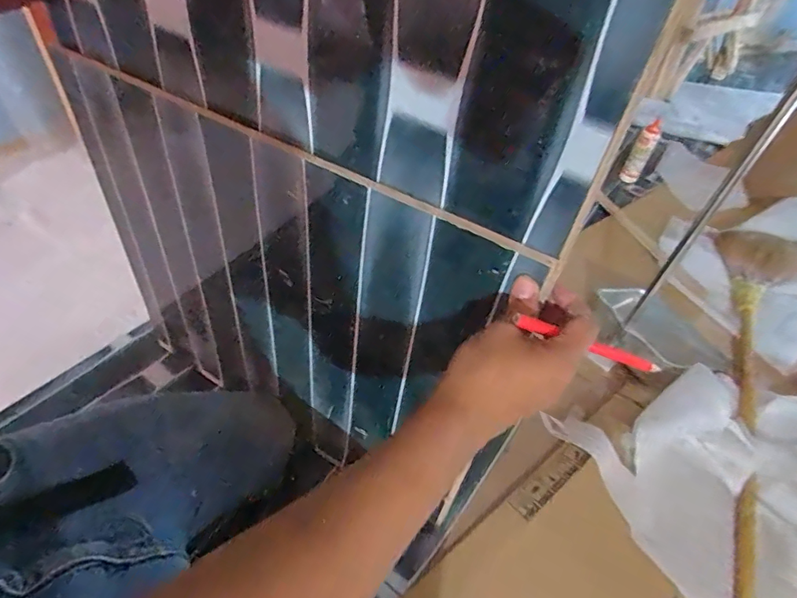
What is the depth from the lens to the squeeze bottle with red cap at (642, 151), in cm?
143.0
